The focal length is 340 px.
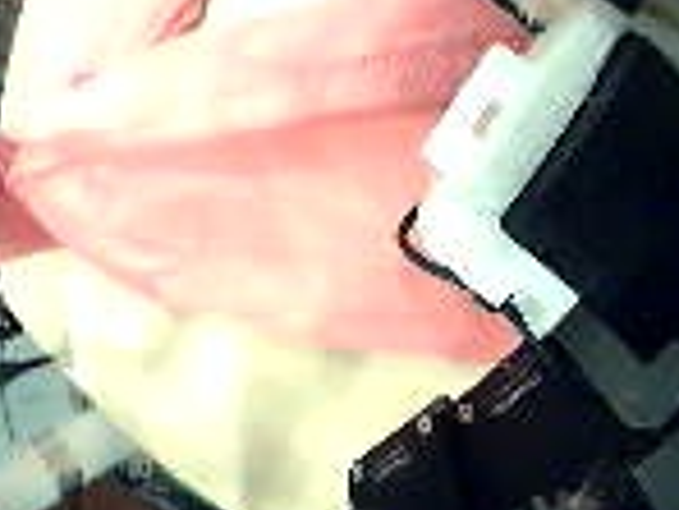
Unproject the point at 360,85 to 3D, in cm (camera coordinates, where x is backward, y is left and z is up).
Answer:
(-21.7, -1.5, 11.4)

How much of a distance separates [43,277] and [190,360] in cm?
32.1

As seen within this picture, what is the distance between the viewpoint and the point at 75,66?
321 millimetres

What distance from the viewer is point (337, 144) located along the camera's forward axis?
23.2 centimetres

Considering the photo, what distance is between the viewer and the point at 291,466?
0.303 m

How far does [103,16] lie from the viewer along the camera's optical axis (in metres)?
0.293

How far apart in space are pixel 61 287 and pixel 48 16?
1.370ft

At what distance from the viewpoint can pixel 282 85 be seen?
23.0 centimetres

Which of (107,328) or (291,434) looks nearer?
(291,434)

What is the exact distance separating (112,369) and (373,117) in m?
0.431

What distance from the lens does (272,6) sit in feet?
0.741

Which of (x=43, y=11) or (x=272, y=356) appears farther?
(x=43, y=11)

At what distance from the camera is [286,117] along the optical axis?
0.239 m

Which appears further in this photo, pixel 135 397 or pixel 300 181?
pixel 135 397

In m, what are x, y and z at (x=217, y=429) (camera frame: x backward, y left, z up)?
(-0.329, 0.124, -0.184)

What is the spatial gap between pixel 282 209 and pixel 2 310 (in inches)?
68.43

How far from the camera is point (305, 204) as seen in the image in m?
0.247

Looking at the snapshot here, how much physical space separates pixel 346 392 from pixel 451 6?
28.8 centimetres

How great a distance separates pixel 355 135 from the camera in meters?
0.227

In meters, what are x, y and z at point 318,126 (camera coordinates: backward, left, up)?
(-0.234, 0.014, 0.091)

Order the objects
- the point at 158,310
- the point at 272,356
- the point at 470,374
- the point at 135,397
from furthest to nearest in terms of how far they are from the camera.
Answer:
the point at 135,397
the point at 158,310
the point at 272,356
the point at 470,374

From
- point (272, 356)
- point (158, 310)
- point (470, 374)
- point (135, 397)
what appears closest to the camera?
point (470, 374)

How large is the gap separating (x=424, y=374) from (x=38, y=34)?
68.5 centimetres
